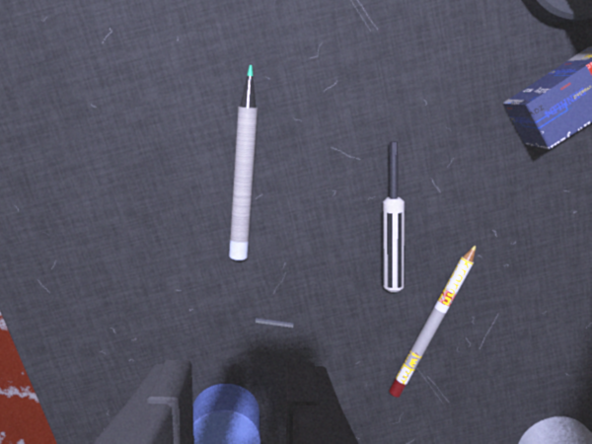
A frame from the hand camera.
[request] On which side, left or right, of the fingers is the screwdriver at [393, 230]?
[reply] right
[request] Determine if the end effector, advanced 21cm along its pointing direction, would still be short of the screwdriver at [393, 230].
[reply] yes
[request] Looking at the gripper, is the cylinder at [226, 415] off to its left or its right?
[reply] left
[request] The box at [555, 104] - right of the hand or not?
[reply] yes
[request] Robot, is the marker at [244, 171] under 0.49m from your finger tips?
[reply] yes
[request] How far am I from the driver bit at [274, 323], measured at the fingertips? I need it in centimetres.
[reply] approximately 28.8cm
